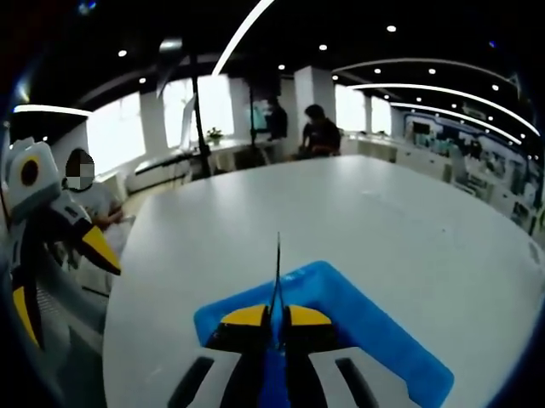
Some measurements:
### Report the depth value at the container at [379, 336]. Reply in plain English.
Along the camera's viewing axis, the container at [379, 336] is 0.10 m out.

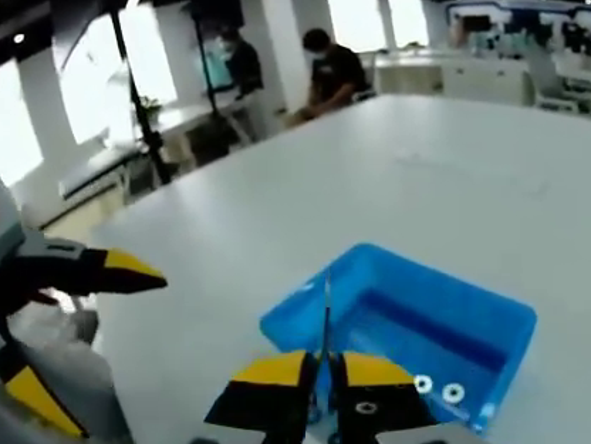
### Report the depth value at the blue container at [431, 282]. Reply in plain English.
Along the camera's viewing axis, the blue container at [431, 282] is 0.22 m out.

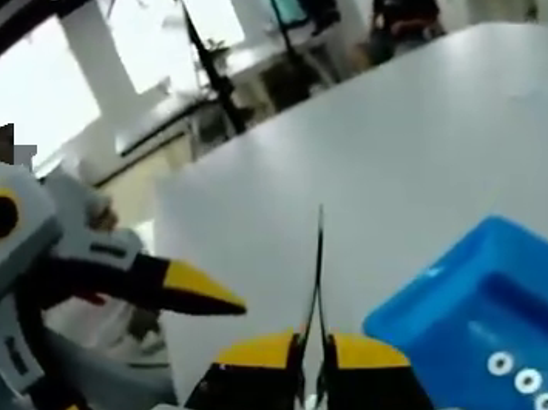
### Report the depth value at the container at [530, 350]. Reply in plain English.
Along the camera's viewing axis, the container at [530, 350] is 0.15 m out.

